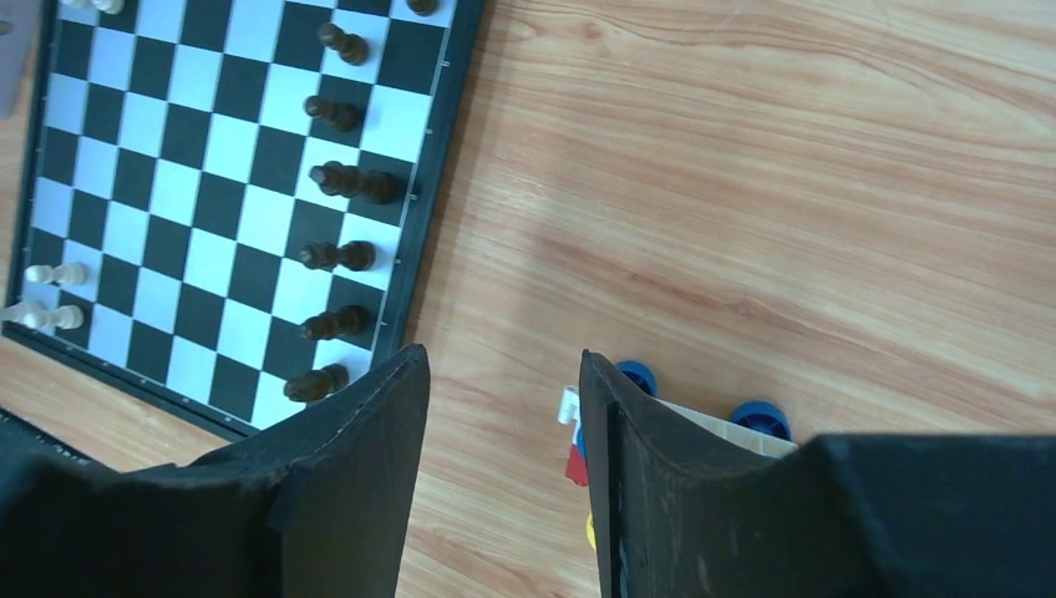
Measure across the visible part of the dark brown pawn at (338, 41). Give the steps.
True size ≈ 2.8 cm
Edge pixels: (319, 32), (368, 57)
Size in the image = √((368 − 319)² + (57 − 32)²) = 55 px
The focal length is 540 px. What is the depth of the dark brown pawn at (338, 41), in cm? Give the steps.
Depth = focal length × true size ÷ size in the image = 540 × 2.8 ÷ 55 = 27.5 cm
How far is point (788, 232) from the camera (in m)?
0.254
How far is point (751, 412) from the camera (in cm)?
25.0
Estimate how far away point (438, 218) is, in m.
0.305
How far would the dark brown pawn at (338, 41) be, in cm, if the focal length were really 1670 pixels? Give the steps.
Depth = focal length × true size ÷ size in the image = 1670 × 2.8 ÷ 55 = 85.0 cm
